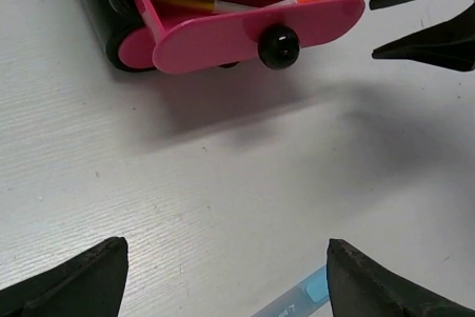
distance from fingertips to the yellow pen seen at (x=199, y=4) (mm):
226
